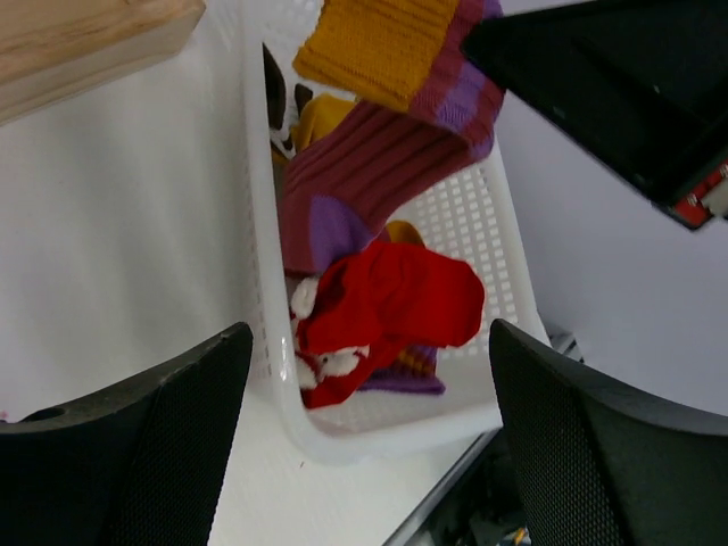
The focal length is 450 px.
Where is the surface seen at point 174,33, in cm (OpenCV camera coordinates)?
(-13.6, -16.7, 30.6)

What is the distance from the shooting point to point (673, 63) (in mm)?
134

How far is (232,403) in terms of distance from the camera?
130mm

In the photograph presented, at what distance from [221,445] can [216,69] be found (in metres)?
0.335

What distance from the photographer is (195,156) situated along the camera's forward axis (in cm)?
32.9

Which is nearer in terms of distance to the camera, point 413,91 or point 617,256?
point 413,91

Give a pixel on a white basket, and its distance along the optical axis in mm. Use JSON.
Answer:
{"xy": [256, 229], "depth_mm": 227}

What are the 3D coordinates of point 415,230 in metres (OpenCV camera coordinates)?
(0.043, -0.042, 0.426)

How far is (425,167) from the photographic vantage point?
195mm

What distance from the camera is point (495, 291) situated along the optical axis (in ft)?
1.348

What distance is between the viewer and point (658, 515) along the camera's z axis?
0.205ft

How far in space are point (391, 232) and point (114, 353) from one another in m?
0.244

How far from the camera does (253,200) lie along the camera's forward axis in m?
0.231

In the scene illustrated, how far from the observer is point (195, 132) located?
1.097 feet

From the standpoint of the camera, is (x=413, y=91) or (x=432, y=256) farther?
(x=432, y=256)

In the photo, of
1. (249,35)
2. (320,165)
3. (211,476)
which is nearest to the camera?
(211,476)

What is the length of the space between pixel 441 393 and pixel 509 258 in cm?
14.1

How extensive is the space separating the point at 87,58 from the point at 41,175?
0.073m
